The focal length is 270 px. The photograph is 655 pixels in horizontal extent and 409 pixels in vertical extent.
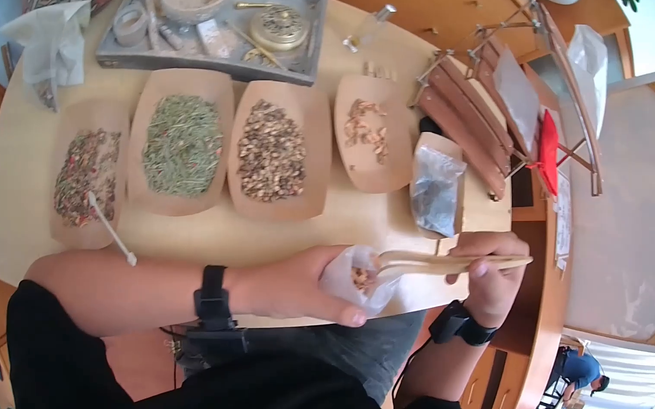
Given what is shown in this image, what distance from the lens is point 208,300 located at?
0.751ft

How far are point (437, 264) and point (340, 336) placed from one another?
369 mm

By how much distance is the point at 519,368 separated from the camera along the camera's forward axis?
0.601 m

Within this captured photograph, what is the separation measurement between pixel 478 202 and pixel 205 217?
0.501m

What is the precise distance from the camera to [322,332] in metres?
0.509

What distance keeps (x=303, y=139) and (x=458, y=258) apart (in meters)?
0.232

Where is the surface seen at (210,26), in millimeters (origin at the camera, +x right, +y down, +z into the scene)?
(-157, -232, 265)

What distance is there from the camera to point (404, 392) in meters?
0.371

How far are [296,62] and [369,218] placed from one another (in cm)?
24.7

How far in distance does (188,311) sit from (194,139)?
7.11 inches

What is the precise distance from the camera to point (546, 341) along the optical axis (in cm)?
59.9

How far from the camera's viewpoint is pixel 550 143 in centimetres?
36.0

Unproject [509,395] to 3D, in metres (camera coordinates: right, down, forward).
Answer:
(0.646, 0.706, 0.594)

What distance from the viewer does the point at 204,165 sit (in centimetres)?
26.9

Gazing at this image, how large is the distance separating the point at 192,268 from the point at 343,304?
157 mm

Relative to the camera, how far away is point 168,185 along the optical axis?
26.0 cm

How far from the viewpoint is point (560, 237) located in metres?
0.614

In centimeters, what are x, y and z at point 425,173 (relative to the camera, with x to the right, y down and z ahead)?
(15.9, -5.0, 41.1)
